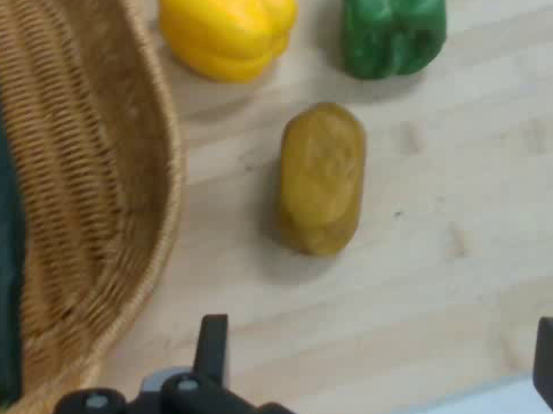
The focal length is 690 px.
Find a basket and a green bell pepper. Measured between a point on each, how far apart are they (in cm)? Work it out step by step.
Basket: pixel (88, 112), depth: about 44.1 cm
Green bell pepper: pixel (393, 34), depth: about 40.9 cm
Gap in the image plane: about 19.2 cm
Depth gap = 44.1 - 40.9 = 3.2 cm
Distance = sqrt(gap in the image plane^2 + depth gap^2) = sqrt(19.2^2 + 3.2^2) = 19.5 cm
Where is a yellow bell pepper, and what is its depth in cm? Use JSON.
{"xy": [229, 7], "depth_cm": 39.1}
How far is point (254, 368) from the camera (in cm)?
39.6
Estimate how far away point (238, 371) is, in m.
0.396
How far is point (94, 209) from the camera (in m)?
0.422
